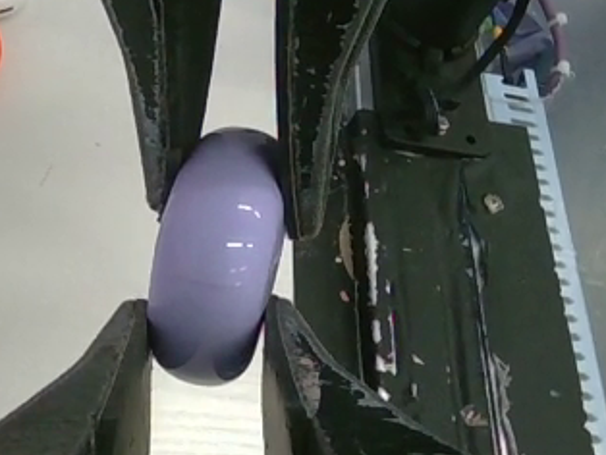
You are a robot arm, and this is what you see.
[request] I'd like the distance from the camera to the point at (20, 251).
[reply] 0.344 metres
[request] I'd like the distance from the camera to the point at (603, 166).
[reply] 0.494 metres
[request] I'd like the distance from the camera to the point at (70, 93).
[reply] 0.393 metres
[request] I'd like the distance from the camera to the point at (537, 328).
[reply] 0.416 metres
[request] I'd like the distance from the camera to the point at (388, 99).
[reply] 0.449 metres
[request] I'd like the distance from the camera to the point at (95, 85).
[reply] 0.400 metres
